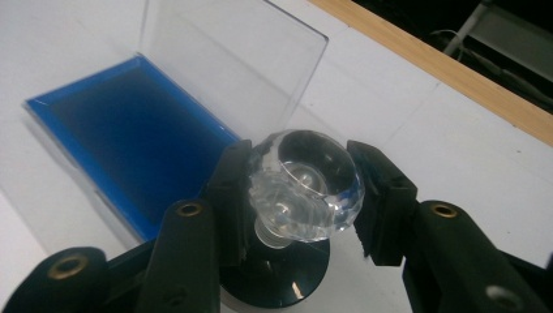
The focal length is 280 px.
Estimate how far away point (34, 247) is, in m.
0.15
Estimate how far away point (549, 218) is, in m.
0.22
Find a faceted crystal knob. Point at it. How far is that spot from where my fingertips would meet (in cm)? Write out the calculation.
Where the fingertips would meet: pixel (298, 172), depth ≈ 11.2 cm
Faceted crystal knob: pixel (305, 189), depth ≈ 8.4 cm
Forward = object depth - fingertip depth = 8.4 - 11.2 = -2.8 cm
Right of the fingertips ≈ 0.0 cm
Down from the fingertips ≈ 0.3 cm
Distance = √(forward² + right² + down²) = √((-2.8)² + 0.0² + 0.3²) = 2.8 cm
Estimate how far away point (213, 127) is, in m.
0.20
